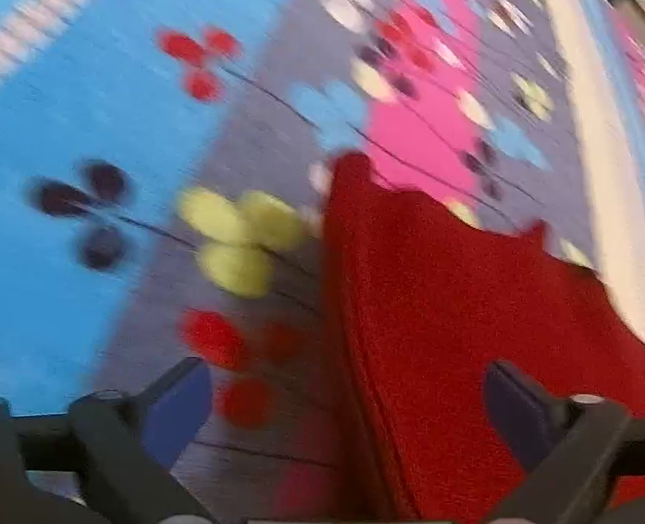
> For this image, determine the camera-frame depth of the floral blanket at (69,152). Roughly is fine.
242 millimetres.
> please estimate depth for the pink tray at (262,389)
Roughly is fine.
I don't see the pink tray anywhere in the frame.
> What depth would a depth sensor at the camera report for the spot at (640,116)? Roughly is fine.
1008 millimetres.
